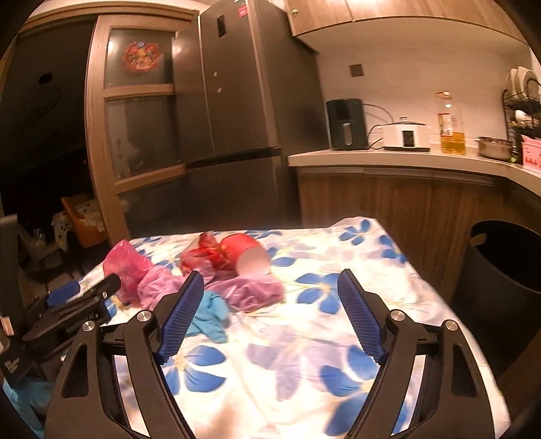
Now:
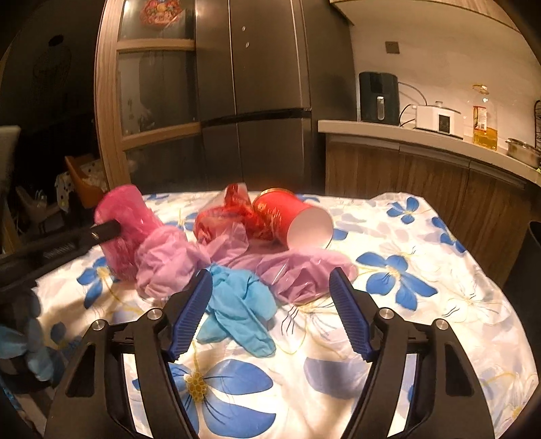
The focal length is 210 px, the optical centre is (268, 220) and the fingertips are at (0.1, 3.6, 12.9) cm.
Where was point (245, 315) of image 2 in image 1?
[209, 318]
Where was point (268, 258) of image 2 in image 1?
[225, 282]
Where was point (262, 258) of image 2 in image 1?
[222, 282]
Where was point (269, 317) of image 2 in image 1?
[223, 318]
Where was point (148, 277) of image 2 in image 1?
[150, 302]
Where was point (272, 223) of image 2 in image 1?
[230, 258]
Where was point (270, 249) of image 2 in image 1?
[231, 276]
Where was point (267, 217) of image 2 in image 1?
[227, 254]
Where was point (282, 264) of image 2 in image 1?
[233, 285]
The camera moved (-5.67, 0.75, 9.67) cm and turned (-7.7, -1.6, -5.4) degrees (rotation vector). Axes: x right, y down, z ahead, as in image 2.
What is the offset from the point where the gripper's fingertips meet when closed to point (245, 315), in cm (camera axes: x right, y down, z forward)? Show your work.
Match in image 1: (209, 318)
Lens distortion: too large to triangulate
Estimated depth ≈ 14.6 cm
Right of the camera ≈ -1.8 cm
Down from the camera ≈ 7.2 cm
From the fingertips = (right, down, depth) - fingertips = (-1.8, 7.2, 14.6) - (0.1, 3.6, 12.9) = (-1.9, 3.6, 1.7) cm
Between the fingers? no
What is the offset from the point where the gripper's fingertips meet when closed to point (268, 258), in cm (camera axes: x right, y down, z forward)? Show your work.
Match in image 1: (225, 282)
Lens distortion: too large to triangulate
Estimated depth ≈ 18.5 cm
Right of the camera = (x - centre x) · depth / focal length = (268 - 268) · 18.5 / 210 = 0.0 cm
Down from the camera = (y - centre y) · depth / focal length = (258 - 220) · 18.5 / 210 = 3.3 cm
From the fingertips = (right, down, depth) - fingertips = (0.0, 3.3, 18.5) - (0.1, 3.6, 12.9) = (-0.1, -0.3, 5.6) cm
Between the fingers? no
